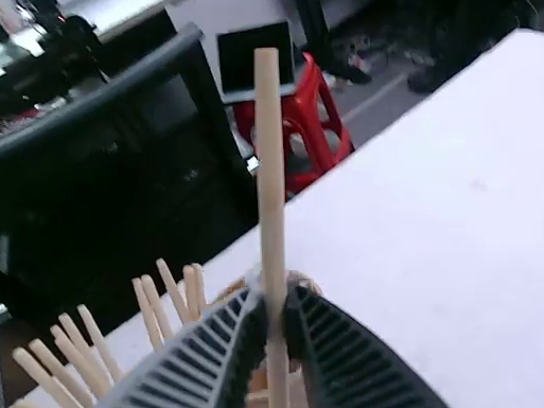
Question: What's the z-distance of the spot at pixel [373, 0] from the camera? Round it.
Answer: 268 cm

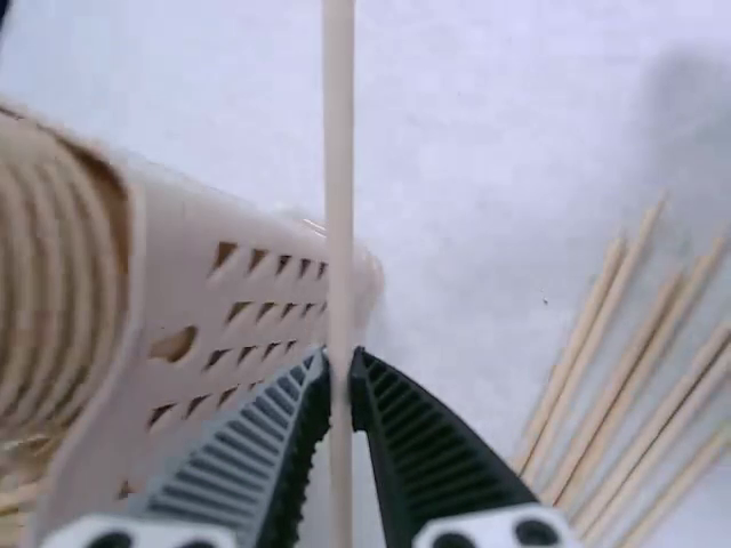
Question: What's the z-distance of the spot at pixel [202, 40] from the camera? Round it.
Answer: 30 cm

